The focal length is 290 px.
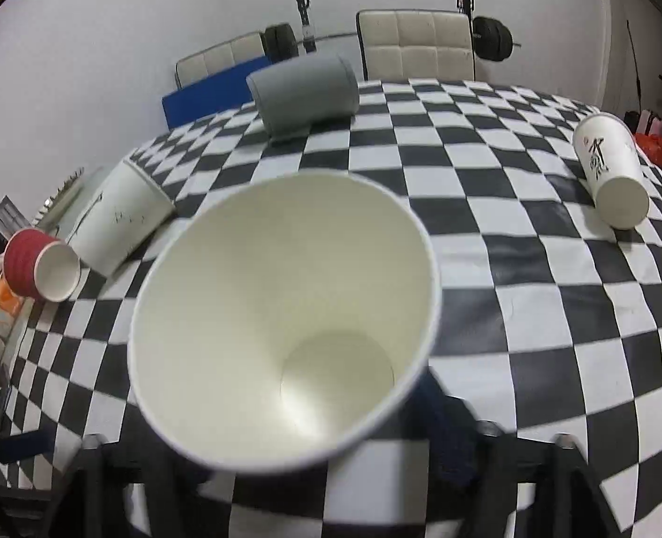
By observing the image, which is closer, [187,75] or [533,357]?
[533,357]

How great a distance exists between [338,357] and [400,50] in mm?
1137

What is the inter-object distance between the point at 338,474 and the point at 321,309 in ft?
0.268

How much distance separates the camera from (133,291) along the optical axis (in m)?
0.214

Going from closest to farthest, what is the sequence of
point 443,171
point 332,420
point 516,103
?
point 332,420
point 443,171
point 516,103

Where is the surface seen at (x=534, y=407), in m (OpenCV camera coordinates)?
(0.110, 0.071, 0.114)

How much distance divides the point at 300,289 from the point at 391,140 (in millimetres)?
230

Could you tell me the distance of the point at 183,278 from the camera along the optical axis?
0.279ft

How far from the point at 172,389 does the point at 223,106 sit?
47.57 inches

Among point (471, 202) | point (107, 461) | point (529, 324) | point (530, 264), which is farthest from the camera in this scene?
point (471, 202)

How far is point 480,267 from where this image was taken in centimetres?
17.2

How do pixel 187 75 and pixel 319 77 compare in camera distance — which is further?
pixel 187 75

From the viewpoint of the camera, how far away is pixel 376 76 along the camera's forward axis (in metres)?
0.921

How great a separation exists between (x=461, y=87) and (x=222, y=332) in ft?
1.631

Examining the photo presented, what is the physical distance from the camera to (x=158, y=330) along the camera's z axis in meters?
0.074

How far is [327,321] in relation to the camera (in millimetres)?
130

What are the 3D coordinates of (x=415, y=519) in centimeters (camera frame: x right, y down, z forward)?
(4.1, 11.5, 9.3)

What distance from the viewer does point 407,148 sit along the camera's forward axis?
267 millimetres

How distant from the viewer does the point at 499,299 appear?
0.156 meters

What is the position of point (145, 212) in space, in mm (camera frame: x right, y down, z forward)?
(-167, -55, 221)

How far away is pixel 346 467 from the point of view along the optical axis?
116 millimetres

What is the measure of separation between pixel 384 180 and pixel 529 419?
0.679 ft
